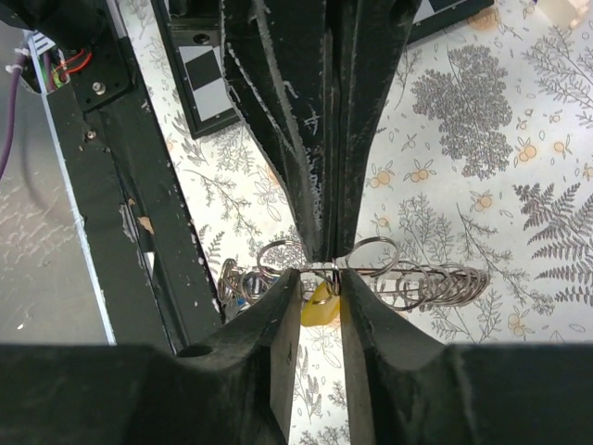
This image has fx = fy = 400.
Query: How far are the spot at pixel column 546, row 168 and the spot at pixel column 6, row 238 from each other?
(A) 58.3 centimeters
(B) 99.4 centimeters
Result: (A) 58.3 centimeters
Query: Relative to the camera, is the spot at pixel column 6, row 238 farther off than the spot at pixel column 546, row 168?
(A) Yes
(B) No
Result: (A) Yes
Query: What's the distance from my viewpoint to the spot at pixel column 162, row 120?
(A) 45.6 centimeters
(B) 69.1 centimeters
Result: (A) 45.6 centimeters
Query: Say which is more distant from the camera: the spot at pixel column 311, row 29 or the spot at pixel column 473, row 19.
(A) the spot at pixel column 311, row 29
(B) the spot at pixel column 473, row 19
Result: (B) the spot at pixel column 473, row 19
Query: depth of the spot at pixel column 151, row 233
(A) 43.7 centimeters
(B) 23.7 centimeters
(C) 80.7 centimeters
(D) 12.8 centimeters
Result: (A) 43.7 centimeters
